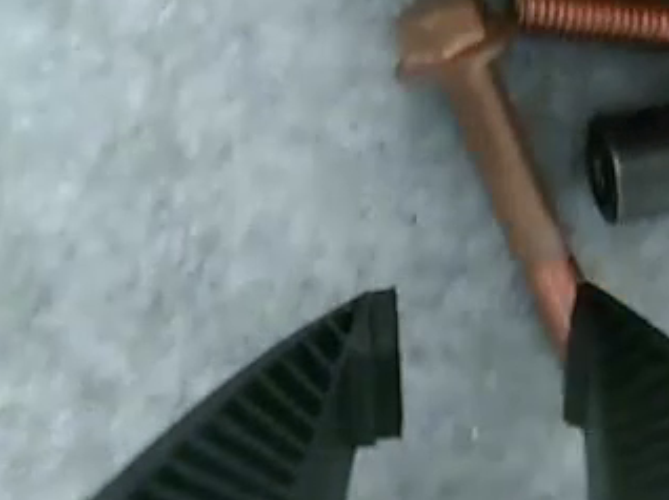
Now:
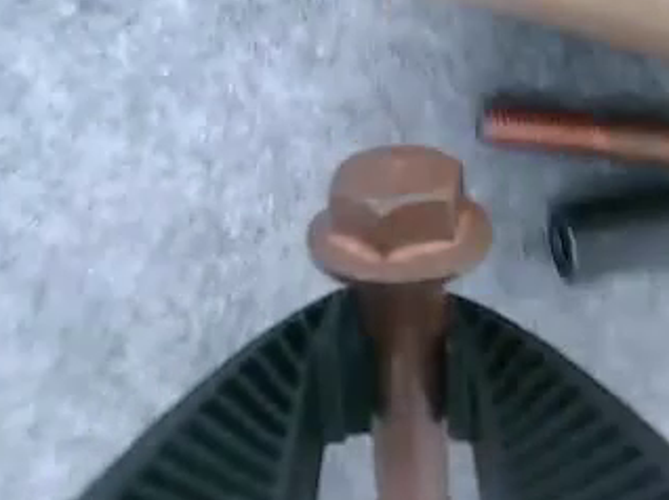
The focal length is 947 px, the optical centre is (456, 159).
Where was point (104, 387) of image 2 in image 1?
[30, 345]
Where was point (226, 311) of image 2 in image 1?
[184, 251]
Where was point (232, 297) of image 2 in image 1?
[191, 232]
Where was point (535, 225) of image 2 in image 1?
[584, 144]
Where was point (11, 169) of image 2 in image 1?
out of view
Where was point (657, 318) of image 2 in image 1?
out of view
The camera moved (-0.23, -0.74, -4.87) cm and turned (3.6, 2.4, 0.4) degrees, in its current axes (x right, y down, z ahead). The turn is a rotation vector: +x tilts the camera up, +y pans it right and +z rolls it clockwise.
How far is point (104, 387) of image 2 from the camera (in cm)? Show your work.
In image 1: (30, 345)
Lens distortion: small
Without the rotation = (30, 345) rotated by (-3.6, -2.4, -0.4) degrees = (-24, 415)
Disparity in x = -24 - 104 = -128 px
Pixels from centre = -24 - 456 = -480 px
Depth = (focal length · move right - pixels from centre · move ahead) / disparity = (947 · (-0.23) - (-480) · (-4.87)) / (-128) = (-217.81 - 2337.6) / (-128) = -2555.41 / (-128) = 20.0 cm
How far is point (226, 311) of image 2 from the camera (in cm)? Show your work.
In image 1: (184, 251)
Lens distortion: small
Without the rotation = (184, 251) rotated by (-3.6, -2.4, -0.4) degrees = (139, 315)
Disparity in x = 139 - 226 = -87 px
Pixels from centre = 139 - 456 = -317 px
Depth = (focal length · move right - pixels from centre · move ahead) / disparity = (947 · (-0.23) - (-317) · (-4.87)) / (-87) = (-217.81 - 1543.79) / (-87) = -1761.6 / (-87) = 20.2 cm
